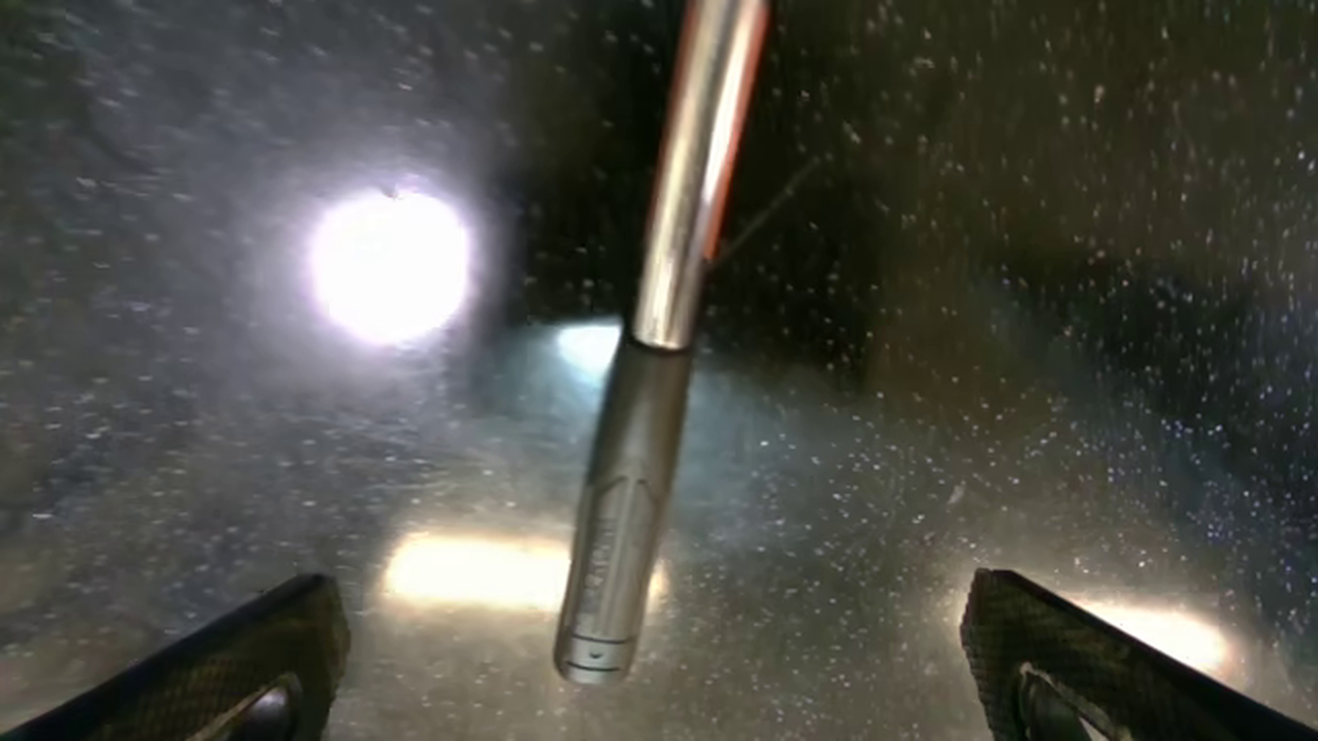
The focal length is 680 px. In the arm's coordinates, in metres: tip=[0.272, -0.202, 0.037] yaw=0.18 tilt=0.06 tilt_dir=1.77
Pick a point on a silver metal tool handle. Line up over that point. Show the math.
Silver metal tool handle: at (627, 412)
Where the gripper would land: (659, 491)
Error right in the image ~ -0.006 m
Error up in the image ~ 0.013 m
Image right, in the arm's axes = (cos(yaw), sin(yaw)) = (cos(0.18), sin(0.18)) = (0.984, 0.179)
Image up, in the arm's axes = (-sin(yaw), cos(yaw)) = (-0.179, 0.984)
Move = error right * image right + error up * image up = -0.006 * (0.984, 0.179) + 0.013 * (-0.179, 0.984) = (-0.008, 0.012) m
Target = tip + move = (0.272, -0.202) + (-0.008, 0.012) = (0.264, -0.190) m
Length of the move = sqrt((-0.008)**2 + 0.012**2) = 0.014 m
Lined up before the move (within 0.02 m)? 0.014 < 0.02, so yes
